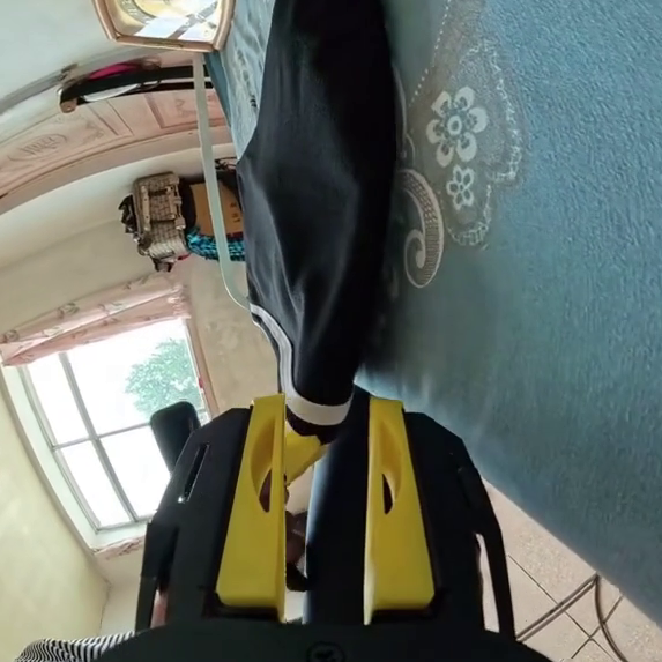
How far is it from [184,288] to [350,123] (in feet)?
13.359

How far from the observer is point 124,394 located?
4009 millimetres

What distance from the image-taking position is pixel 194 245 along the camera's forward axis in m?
3.106

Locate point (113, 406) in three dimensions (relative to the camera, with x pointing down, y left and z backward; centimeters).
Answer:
(92.5, 314.0, -398.5)

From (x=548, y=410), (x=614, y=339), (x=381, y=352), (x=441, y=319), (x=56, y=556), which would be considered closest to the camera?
(x=614, y=339)

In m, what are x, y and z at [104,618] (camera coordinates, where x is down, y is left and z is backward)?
(4.339, 3.785, -3.025)

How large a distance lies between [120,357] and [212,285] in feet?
5.260

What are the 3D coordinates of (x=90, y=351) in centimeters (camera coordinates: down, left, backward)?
(11.3, 326.0, -374.5)

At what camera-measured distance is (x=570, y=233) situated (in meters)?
0.119

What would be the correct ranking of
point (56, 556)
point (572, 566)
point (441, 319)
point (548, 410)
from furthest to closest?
point (56, 556) → point (572, 566) → point (441, 319) → point (548, 410)

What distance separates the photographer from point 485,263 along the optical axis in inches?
6.81

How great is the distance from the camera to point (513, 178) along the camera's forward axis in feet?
0.474

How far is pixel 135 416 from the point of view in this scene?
411.7 cm

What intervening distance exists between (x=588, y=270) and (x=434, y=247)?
11.3 cm

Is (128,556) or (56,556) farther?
(128,556)

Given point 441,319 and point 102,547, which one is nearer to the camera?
point 441,319

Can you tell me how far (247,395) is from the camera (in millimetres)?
4146

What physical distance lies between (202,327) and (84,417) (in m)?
2.298

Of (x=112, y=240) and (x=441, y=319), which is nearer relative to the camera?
(x=441, y=319)

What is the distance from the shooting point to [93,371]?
3.800 m

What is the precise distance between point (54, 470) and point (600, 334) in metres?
6.051

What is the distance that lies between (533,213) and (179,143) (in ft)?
9.777

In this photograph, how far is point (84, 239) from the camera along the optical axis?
3.345m
